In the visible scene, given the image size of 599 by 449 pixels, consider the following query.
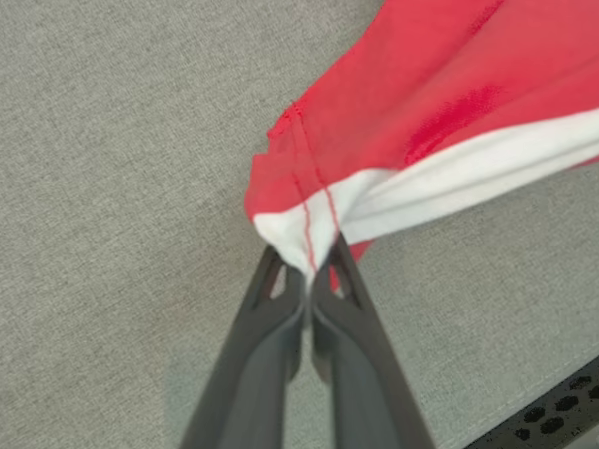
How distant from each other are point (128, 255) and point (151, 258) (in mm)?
11

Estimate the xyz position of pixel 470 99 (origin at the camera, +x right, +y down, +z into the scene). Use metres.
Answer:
(0.057, -0.042, 0.163)

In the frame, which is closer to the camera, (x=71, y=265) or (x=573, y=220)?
(x=71, y=265)

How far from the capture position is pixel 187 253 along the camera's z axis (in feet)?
0.797

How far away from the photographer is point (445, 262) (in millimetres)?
256

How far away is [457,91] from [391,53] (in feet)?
0.241

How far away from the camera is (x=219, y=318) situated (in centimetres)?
24.5

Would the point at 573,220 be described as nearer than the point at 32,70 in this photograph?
No

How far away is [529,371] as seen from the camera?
0.268 m

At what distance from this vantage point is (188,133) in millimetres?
244

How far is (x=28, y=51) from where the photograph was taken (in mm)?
242

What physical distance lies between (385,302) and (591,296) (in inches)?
4.63

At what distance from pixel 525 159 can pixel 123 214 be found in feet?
0.612

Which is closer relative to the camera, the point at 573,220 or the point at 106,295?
the point at 106,295

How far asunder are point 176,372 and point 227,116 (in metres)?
0.131

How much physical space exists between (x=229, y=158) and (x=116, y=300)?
0.295 feet

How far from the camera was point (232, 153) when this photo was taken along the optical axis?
0.245 metres

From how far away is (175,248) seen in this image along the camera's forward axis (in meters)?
0.242

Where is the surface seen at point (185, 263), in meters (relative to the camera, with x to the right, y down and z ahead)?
(-0.057, 0.019, 0.243)

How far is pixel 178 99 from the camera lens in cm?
24.4

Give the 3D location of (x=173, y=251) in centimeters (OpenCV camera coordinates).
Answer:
(-6.3, 1.3, 24.2)
